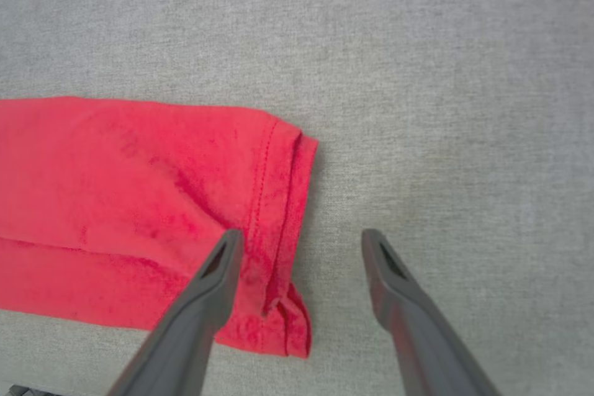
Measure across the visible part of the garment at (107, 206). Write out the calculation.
Actual size: about 13.5 cm
Opposite edges: (100, 323), (114, 100)
Size in pixels = sqrt((114 - 100)^2 + (323 - 100)^2) = 223 px
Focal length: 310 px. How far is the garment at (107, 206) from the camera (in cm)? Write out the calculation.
Distance = focal length * actual size / size in pixels = 310 * 13.5 / 223 = 18.8 cm
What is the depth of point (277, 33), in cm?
17.1
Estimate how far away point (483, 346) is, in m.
0.151
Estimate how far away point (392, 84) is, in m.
0.158
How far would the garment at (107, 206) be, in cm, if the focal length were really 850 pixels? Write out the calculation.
Distance = focal length * actual size / size in pixels = 850 * 13.5 / 223 = 51.5 cm
